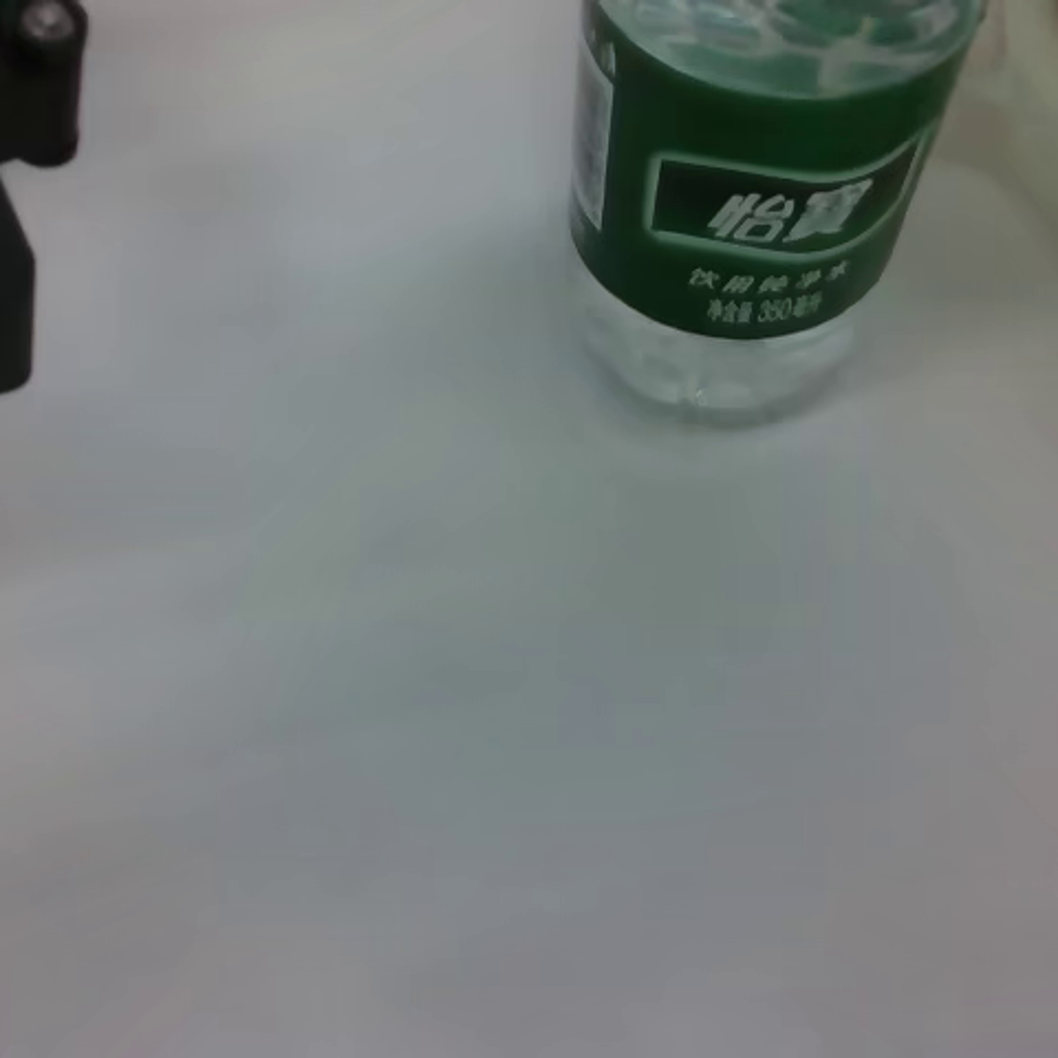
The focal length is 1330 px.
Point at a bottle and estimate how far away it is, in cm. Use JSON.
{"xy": [752, 133], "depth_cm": 19.3}
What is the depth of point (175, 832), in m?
0.215
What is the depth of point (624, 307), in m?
0.234
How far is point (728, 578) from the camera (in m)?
0.239
